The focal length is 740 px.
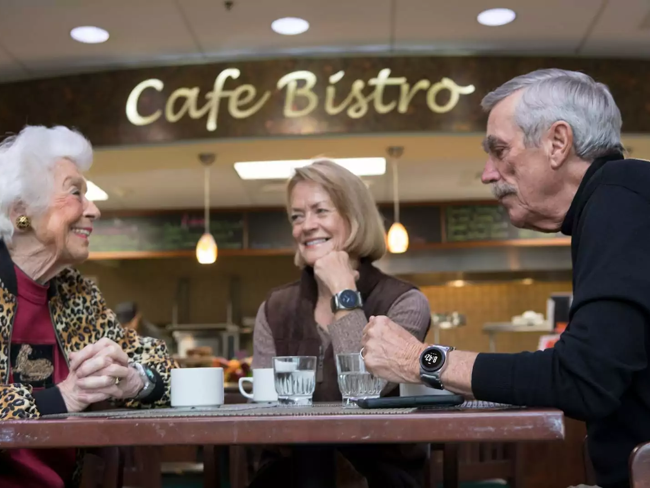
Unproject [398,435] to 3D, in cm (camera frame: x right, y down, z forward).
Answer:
(11, 28, 109)

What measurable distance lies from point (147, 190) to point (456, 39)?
3452 millimetres

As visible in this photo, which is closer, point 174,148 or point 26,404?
point 26,404

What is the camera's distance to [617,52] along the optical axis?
4.71 meters

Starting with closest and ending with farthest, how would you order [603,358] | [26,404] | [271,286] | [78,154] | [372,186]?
[603,358]
[26,404]
[78,154]
[372,186]
[271,286]

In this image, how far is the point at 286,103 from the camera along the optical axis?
4701 mm

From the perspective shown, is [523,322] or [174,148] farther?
[523,322]

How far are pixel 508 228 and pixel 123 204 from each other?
388cm

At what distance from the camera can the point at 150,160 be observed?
5.29 metres

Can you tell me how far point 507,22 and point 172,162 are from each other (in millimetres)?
2552

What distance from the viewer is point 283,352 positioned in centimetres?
227

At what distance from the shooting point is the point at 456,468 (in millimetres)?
1988

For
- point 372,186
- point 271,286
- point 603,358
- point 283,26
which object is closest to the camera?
point 603,358

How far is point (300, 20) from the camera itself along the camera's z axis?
4239 mm

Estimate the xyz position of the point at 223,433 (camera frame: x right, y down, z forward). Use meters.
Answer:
(-0.15, 0.29, 1.13)

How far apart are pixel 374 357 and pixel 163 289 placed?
27.2 feet

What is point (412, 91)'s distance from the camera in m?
4.68

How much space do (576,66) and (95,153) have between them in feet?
10.5

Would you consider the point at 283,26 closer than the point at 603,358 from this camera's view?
No

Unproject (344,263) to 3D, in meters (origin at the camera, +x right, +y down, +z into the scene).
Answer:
(0.06, 0.06, 2.28)

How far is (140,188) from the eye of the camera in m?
6.79

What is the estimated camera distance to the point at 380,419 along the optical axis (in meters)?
1.10

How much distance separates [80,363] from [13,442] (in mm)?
450
